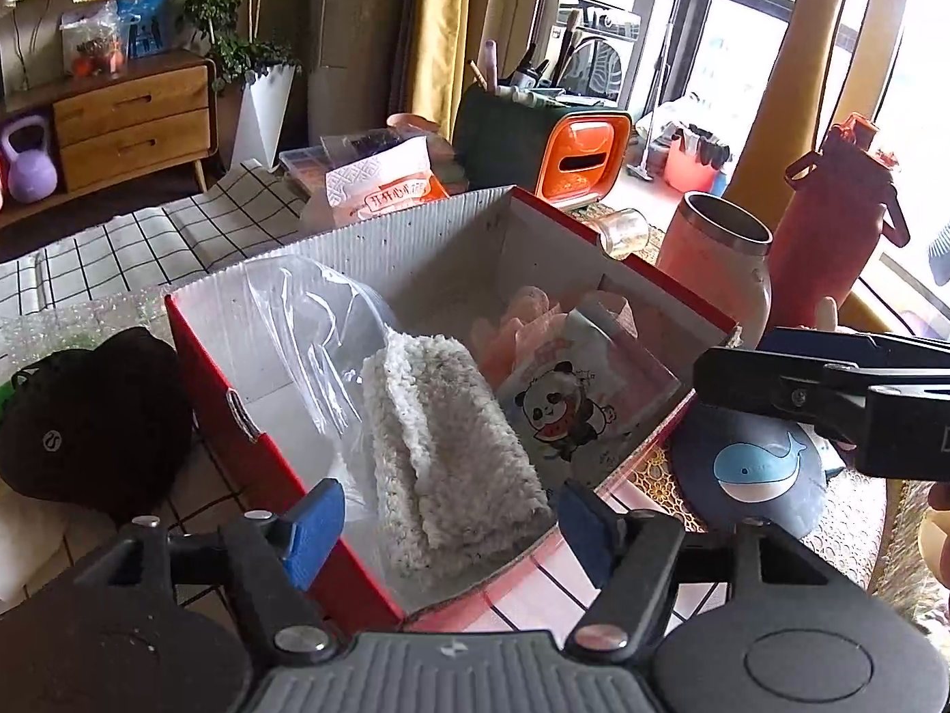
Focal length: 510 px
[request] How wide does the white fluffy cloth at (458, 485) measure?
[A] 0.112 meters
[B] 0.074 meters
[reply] [B]
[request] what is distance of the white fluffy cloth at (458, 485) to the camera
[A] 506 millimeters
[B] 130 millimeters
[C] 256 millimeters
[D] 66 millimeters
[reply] [C]
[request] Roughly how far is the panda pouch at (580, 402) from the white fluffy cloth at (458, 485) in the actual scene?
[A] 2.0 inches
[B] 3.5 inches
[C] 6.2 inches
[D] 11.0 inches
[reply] [B]
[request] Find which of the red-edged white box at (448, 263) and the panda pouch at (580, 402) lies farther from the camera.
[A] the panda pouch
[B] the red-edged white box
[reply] [B]
